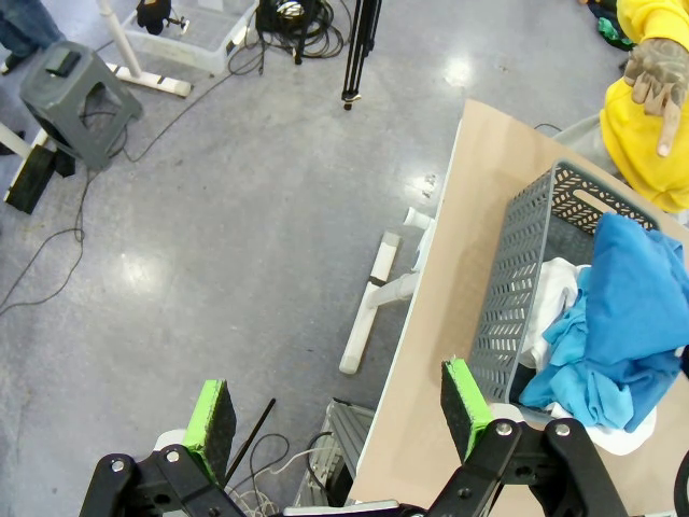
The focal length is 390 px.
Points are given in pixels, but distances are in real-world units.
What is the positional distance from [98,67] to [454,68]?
148.5cm

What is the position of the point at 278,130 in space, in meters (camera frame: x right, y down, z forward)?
(-0.254, -0.507, 1.435)

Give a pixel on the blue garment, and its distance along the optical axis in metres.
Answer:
[624, 312], 0.317 metres

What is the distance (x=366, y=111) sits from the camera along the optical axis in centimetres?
149.6

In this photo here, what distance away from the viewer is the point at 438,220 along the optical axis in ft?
1.662

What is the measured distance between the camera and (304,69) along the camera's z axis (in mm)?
1498

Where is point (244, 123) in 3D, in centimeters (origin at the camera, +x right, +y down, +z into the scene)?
(-38.7, -54.2, 142.4)

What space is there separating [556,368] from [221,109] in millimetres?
1463

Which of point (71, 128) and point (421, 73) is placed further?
point (421, 73)

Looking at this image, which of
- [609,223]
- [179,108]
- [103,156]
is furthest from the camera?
[179,108]

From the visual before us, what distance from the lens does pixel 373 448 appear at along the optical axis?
449 millimetres

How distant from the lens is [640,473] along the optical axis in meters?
0.493

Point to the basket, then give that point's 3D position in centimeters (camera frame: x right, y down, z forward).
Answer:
[517, 292], at (19.4, 3.4, 40.6)

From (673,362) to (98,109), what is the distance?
75.76 inches

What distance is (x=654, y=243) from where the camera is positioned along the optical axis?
329mm

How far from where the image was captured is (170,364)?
124.4cm

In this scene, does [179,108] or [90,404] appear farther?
[179,108]

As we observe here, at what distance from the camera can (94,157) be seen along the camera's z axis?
3.991 ft

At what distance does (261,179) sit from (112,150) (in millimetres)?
651
